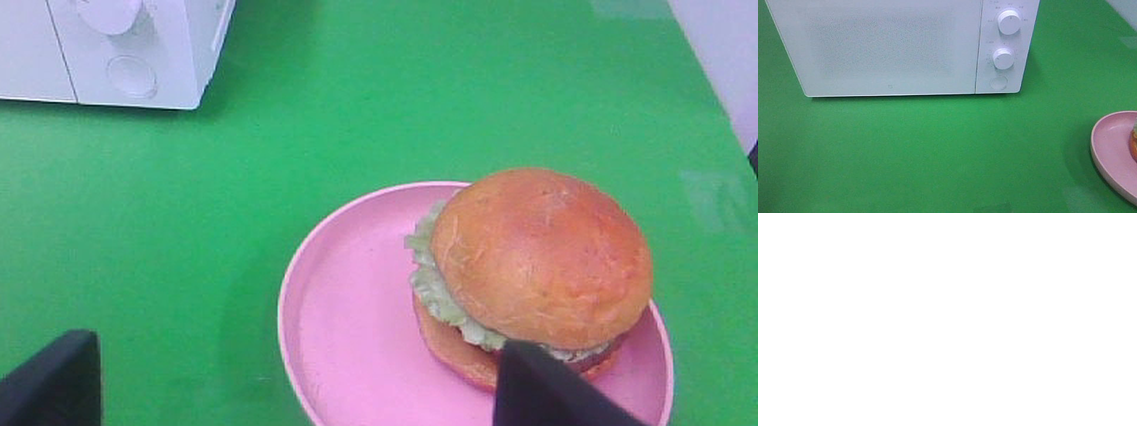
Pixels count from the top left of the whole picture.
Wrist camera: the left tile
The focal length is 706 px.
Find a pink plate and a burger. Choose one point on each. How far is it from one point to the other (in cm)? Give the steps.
Pink plate: pixel (348, 370), depth: about 39.1 cm
Burger: pixel (538, 260), depth: about 32.4 cm
Gap in the image plane: about 10.6 cm
Depth gap = 39.1 - 32.4 = 6.7 cm
Total distance = sqrt(gap in the image plane^2 + depth gap^2) = sqrt(10.6^2 + 6.7^2) = 12.5 cm
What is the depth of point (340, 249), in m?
0.442
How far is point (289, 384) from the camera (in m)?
0.391
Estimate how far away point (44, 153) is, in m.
0.513
